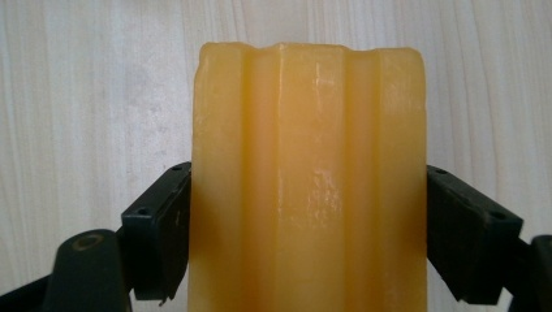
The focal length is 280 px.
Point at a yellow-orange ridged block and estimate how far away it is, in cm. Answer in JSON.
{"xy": [307, 232], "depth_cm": 7.3}
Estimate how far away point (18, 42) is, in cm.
17.3
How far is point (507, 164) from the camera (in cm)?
17.5
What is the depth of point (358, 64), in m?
0.074
